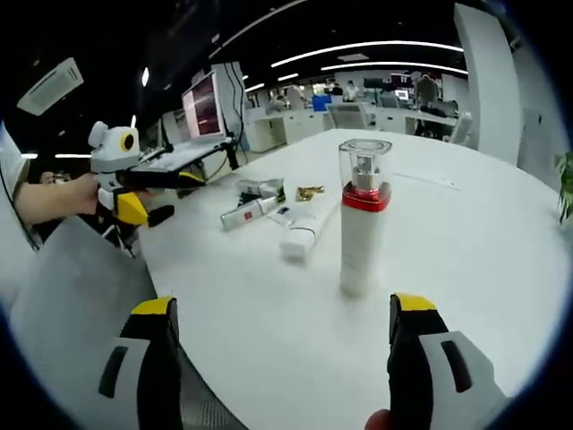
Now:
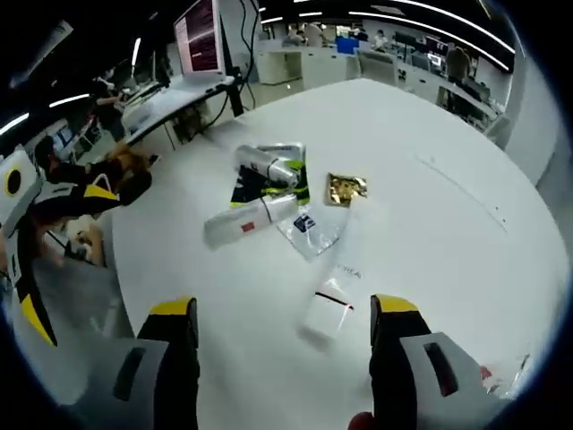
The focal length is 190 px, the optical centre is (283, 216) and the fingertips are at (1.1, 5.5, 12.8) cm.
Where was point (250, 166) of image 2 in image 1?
[247, 190]
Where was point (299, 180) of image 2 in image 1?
[279, 193]
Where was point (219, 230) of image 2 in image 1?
[230, 217]
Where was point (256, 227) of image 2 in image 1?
[253, 216]
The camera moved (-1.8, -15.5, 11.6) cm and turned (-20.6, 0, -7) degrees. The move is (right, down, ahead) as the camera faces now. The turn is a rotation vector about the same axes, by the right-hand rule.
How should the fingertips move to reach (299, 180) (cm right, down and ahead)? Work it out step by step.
Match in image 1: (279, 193)
Lens distortion: small
Corrected for the turn = (279, 193) rotated by (20.6, 0, 7) degrees = (286, 117)
Parallax in y = 117 - 180 = -63 px
Pixels from centre = 117 - 216 = -99 px
Depth = (focal length * move down - pixels from centre * move ahead) / parallax = (190 * (-15.5) - (-99) * 11.6) / (-63) = (-2945 - (-1148.4)) / (-63) = -1796.6 / (-63) = 28.5 cm
Right of the camera = (x - centre x) * depth / focal length = (299 - 283) * 28.5 / 190 = 2.4 cm
Down from the camera = (y - centre y) * depth / focal length = (180 - 216) * 28.5 / 190 = -5.4 cm
Offset = (right, down, depth) - fingertips = (2.4, -5.4, 28.5) - (1.1, 5.5, 12.8) = (1.3, -10.9, 15.7) cm
Is that point where the fingertips would close? no
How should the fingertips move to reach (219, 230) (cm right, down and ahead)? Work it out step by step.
Match in image 1: (230, 217)
Lens distortion: small
Corrected for the turn = (230, 217) rotated by (20.6, 0, 7) degrees = (231, 139)
Parallax in y = 139 - 230 = -91 px
Pixels from centre = 139 - 216 = -77 px
Depth = (focal length * move down - pixels from centre * move ahead) / parallax = (190 * (-15.5) - (-77) * 11.6) / (-91) = (-2945 - (-893.2)) / (-91) = -2051.8 / (-91) = 22.5 cm
Right of the camera ≈ -7.8 cm
Down from the camera ≈ 1.8 cm
Offset = (right, down, depth) - fingertips = (-7.8, 1.8, 22.5) - (1.1, 5.5, 12.8) = (-8.9, -3.7, 9.7) cm
Is that point where the fingertips would close? no
